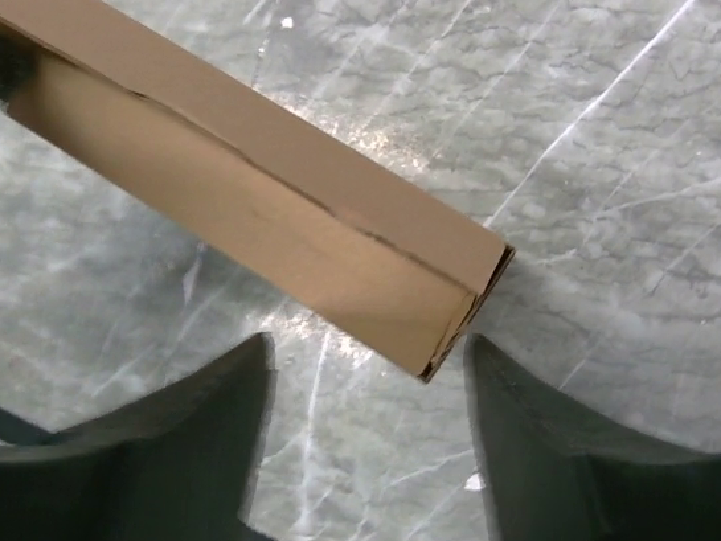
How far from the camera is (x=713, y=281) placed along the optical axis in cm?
21.9

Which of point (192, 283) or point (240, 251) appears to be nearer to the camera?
point (240, 251)

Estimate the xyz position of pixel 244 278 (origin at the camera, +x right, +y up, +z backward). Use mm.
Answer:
(-60, -4, -273)

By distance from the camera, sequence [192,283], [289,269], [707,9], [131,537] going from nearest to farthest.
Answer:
[131,537] < [289,269] < [707,9] < [192,283]

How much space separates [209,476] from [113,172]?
0.410 ft

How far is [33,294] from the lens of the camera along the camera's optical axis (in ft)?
1.00

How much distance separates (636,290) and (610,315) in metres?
0.02

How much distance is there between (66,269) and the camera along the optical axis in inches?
11.76

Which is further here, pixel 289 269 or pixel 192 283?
pixel 192 283

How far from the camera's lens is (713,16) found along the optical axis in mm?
216

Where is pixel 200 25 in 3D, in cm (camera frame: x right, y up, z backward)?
(-8.2, 12.6, -27.3)

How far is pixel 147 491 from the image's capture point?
0.07m

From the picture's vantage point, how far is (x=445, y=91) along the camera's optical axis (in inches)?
9.62

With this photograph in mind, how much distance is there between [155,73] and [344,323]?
0.10 m

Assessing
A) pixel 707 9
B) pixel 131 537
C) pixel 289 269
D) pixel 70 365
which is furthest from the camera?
pixel 70 365

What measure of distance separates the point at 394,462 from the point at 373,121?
168mm

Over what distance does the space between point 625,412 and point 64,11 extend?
267mm

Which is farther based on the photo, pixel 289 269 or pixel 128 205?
pixel 128 205

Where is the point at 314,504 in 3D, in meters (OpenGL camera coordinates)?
(-0.024, -0.122, -0.268)

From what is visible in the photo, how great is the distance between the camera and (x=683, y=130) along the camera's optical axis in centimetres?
22.0

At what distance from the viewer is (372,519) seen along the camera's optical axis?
0.26 metres

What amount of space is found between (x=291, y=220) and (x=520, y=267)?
0.394 feet

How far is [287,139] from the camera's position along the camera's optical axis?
177 millimetres
